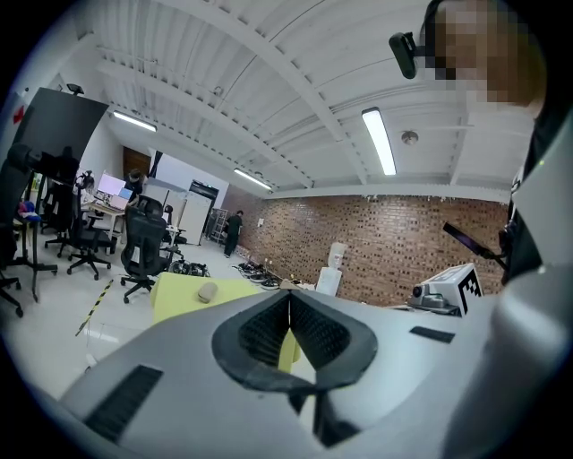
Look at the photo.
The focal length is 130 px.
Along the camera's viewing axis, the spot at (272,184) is 15.7 ft out.
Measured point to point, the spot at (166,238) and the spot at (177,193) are 7.3 ft apart.
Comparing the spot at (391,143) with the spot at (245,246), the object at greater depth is the spot at (245,246).
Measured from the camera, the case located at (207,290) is 1.9 ft away.
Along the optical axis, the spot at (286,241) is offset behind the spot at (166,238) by 4.3 ft.
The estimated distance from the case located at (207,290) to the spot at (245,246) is 15.9 ft.
